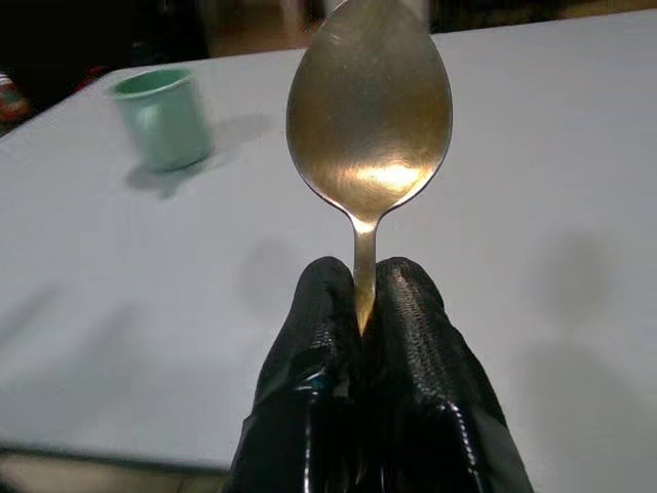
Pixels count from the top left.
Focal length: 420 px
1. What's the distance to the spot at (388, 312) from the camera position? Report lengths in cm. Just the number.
7.9
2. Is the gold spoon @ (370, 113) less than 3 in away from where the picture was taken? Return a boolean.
False
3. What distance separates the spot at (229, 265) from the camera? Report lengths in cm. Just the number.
28.6
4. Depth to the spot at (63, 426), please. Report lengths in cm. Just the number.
21.0
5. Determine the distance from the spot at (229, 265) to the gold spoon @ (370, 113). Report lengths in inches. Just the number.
7.7
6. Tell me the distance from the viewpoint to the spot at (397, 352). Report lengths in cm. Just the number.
6.7
